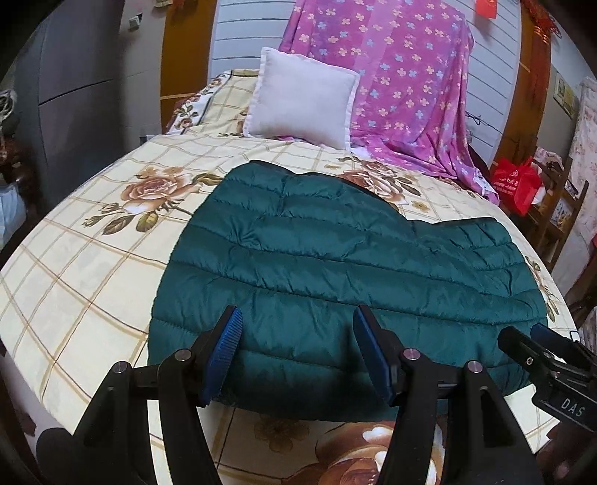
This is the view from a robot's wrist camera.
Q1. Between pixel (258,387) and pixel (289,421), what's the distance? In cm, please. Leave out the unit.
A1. 7.1

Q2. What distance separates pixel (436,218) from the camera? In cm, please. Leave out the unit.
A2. 47.2

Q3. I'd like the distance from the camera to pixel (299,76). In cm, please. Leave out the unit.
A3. 66.6

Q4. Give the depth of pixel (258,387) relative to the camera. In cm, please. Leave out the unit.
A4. 12.5

